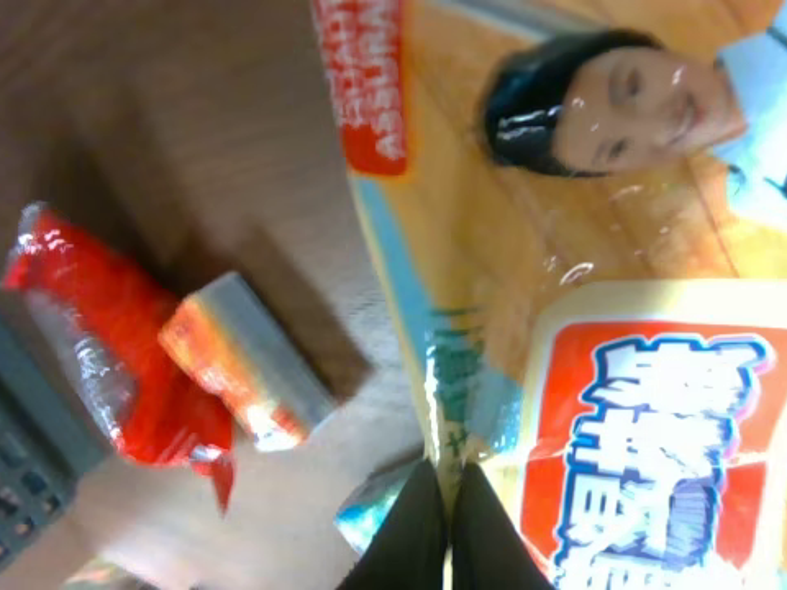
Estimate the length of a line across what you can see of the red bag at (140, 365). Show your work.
True size ≈ 14.9 cm
Edges: (29, 206), (229, 493)
Size in the image = √((229 - 29)² + (493 - 206)²) = 350 px
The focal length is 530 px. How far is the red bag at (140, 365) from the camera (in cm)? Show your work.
Distance from the camera = focal length · true size / size in the image = 530 · 14.9 / 350 = 22.6 cm
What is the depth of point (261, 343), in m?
0.21
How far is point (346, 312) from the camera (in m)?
0.20
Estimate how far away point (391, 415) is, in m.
0.22
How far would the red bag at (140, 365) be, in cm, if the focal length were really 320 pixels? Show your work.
Distance from the camera = focal length · true size / size in the image = 320 · 14.9 / 350 = 13.6 cm
